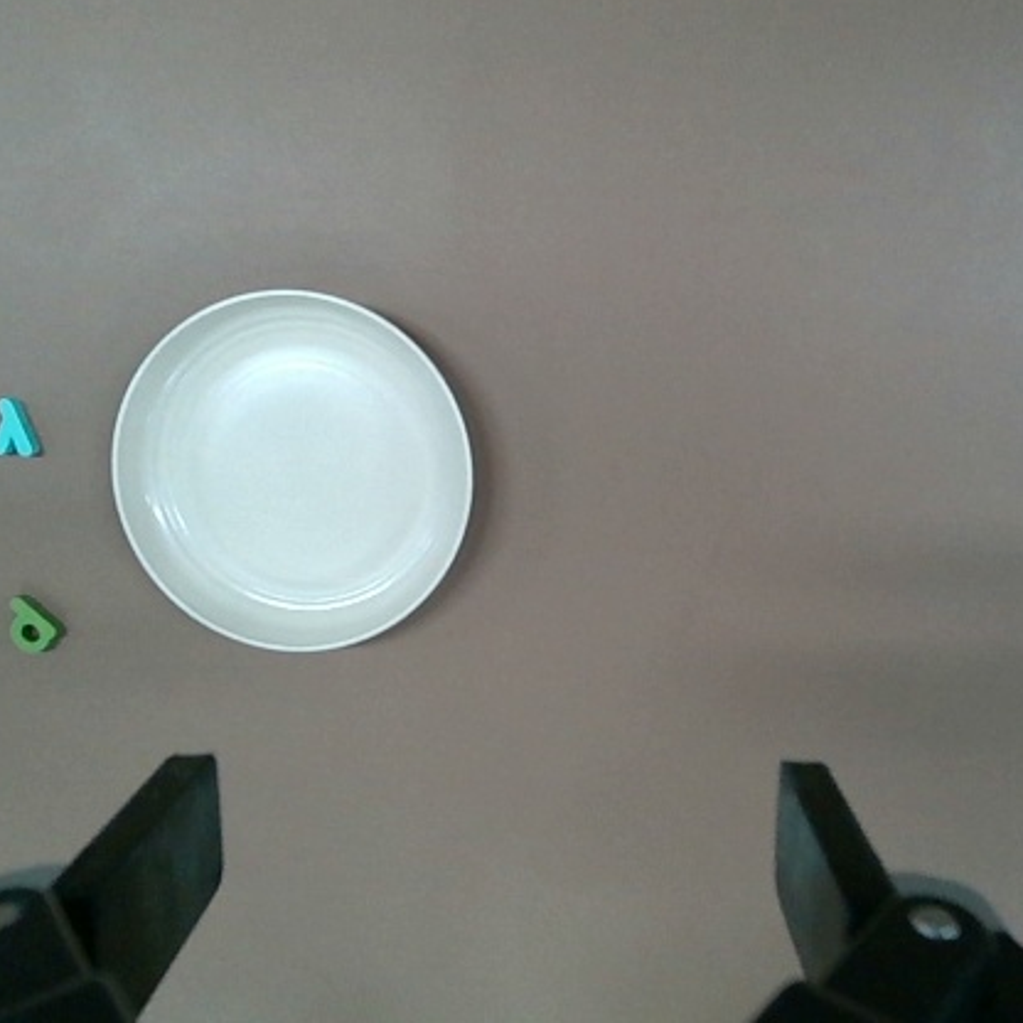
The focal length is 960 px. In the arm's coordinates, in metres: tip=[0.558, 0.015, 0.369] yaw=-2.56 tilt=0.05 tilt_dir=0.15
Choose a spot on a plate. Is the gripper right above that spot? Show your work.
Plate: pixel (293, 470)
Going straight down, the gripper lands at: (574, 480)
Error right in the picture ≈ -0.158 m
Error up in the picture ≈ 0.007 m
Picture right, in the arm's axes = (cos(yaw), sin(yaw)) = (cos(-2.56), sin(-2.56)) = (-0.836, -0.549)
Picture up, in the arm's axes = (-sin(yaw), cos(yaw)) = (0.549, -0.836)
Move = error right × picture right + error up × picture up = -0.158 × (-0.836, -0.549) + 0.007 × (0.549, -0.836) = (0.136, 0.081) m
Goal = tip + move = (0.558, 0.015) + (0.136, 0.081) = (0.694, 0.096) m
Distance to move = √(0.136² + 0.081²) = 0.158 m
Lined up (within 0.02 m)? 0.158 ≥ 0.02, so no
